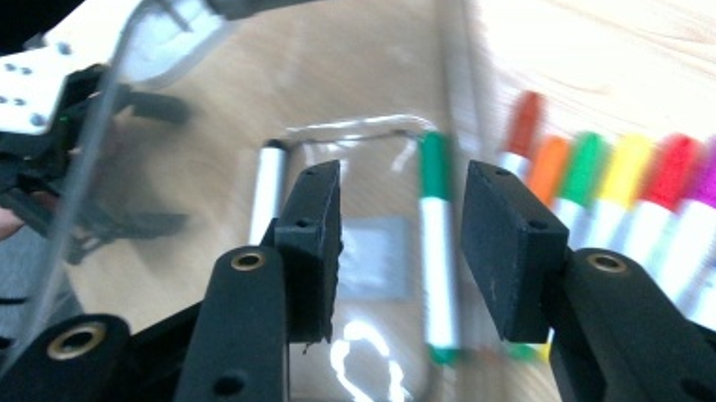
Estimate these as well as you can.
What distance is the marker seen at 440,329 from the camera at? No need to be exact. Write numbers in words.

Two hundred fifteen millimetres

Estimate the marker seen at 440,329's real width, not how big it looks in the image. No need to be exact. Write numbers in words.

Seventeen millimetres

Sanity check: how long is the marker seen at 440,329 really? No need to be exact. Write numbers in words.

One hundred thirty-two millimetres

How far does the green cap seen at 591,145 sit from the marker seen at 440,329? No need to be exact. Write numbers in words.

One hundred thirty-four millimetres

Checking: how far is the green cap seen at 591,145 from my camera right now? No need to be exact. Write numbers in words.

Two hundred thirty-two millimetres

